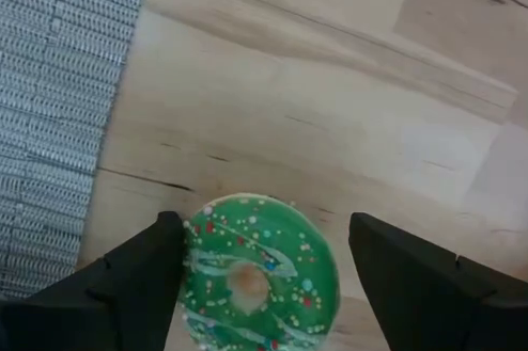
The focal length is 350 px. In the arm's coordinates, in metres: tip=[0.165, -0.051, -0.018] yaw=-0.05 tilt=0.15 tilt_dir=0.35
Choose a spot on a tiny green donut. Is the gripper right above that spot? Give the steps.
Tiny green donut: pixel (260, 288)
Going straight down, the gripper lands at: (267, 225)
Offset right in the picture ≈ -0.004 m
Offset up in the picture ≈ -0.014 m
Picture right, in the arm's axes = (cos(yaw), sin(yaw)) = (cos(-0.05), sin(-0.05)) = (0.999, -0.050)
Picture up, in the arm's axes = (-sin(yaw), cos(yaw)) = (0.050, 0.999)
Move = offset right * picture right + offset up * picture up = -0.004 * (0.999, -0.050) + (-0.014) * (0.050, 0.999) = (-0.005, -0.014) m
Target = tip + move = (0.165, -0.051) + (-0.005, -0.014) = (0.160, -0.065) m
Length of the move = sqrt((-0.005)^2 + (-0.014)^2) = 0.015 m
Lined up (within 0.02 m)? 0.015 < 0.02, so yes
